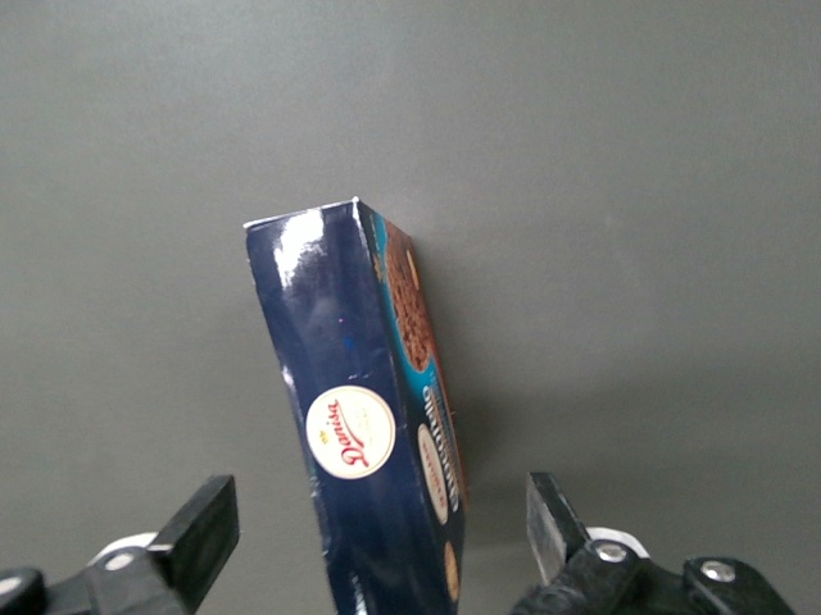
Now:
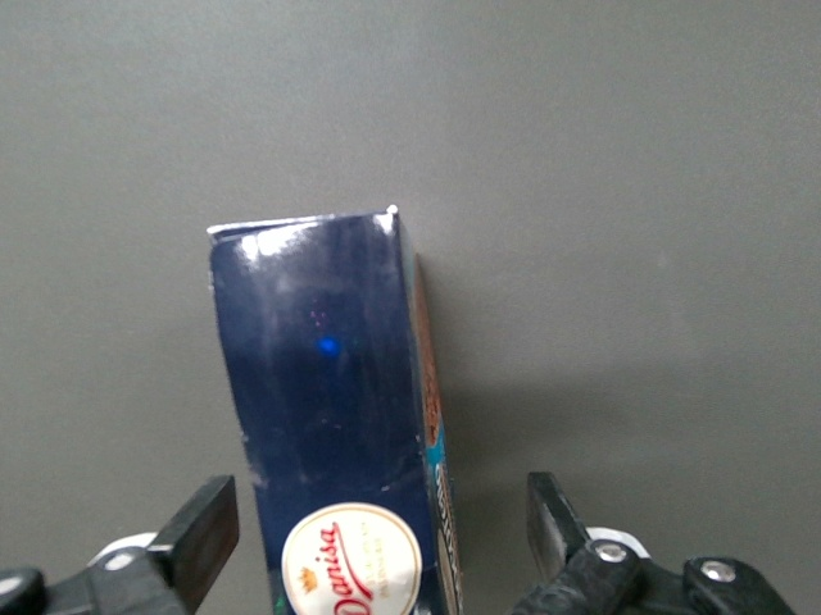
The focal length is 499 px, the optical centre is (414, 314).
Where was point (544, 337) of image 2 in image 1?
[517, 292]
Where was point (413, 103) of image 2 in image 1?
[395, 118]
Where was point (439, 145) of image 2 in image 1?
[418, 149]
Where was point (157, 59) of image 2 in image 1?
[199, 110]
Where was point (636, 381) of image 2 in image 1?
[597, 321]
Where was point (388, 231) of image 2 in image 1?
[355, 212]
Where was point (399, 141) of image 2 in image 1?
[387, 149]
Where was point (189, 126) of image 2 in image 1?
[226, 157]
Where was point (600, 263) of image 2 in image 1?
[557, 228]
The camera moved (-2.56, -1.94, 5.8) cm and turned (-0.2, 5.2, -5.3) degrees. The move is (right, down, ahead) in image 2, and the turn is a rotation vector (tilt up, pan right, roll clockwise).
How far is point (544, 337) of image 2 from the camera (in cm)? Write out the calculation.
Match in image 1: (517, 292)
Lens distortion: small
Corrected for the turn = (517, 292) rotated by (0.2, -5.2, 5.3) degrees = (472, 298)
Disparity in x = 472 - 544 = -72 px
Pixels from centre = 472 - 414 = 58 px
Depth = (focal length * move right - pixels from centre * move ahead) / disparity = (499 * (-2.56) - 58 * 5.8) / (-72) = (-1277.44 - 336.4) / (-72) = -1613.84 / (-72) = 22.4 cm
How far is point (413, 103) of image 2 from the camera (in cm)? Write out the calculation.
Match in image 1: (395, 118)
Lens distortion: small
Corrected for the turn = (395, 118) rotated by (0.2, -5.2, 5.3) degrees = (368, 112)
Disparity in x = 368 - 413 = -45 px
Pixels from centre = 368 - 414 = -46 px
Depth = (focal length * move right - pixels from centre * move ahead) / disparity = (499 * (-2.56) - (-46) * 5.8) / (-45) = (-1277.44 - (-266.8)) / (-45) = -1010.64 / (-45) = 22.5 cm
